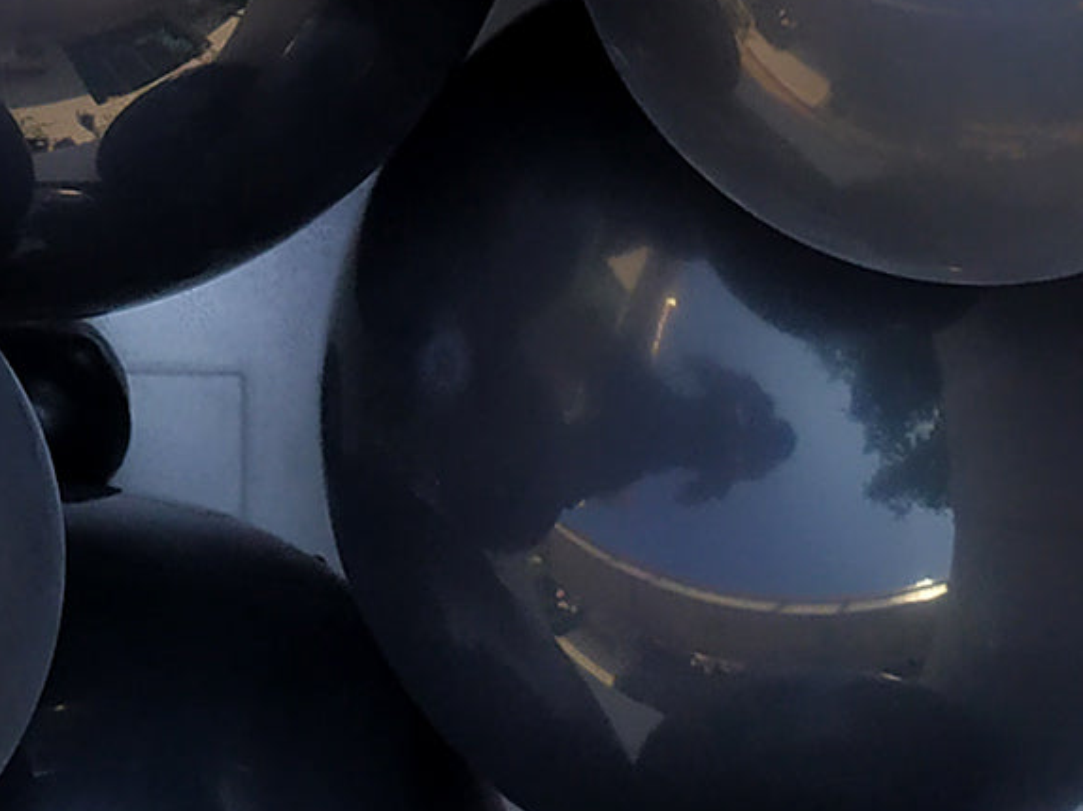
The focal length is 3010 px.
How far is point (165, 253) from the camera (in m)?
0.874
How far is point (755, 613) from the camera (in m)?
0.798
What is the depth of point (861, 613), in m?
0.796
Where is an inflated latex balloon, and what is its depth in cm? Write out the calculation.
Location: (72, 400)
Edges: (42, 327), (106, 481)
Size in the image = √((106 - 42)² + (481 - 327)²) = 167 px
Real size ≈ 6.0 cm
Depth = focal length × real size / size in the image = 3010 × 6.0 / 167 = 108.1 cm
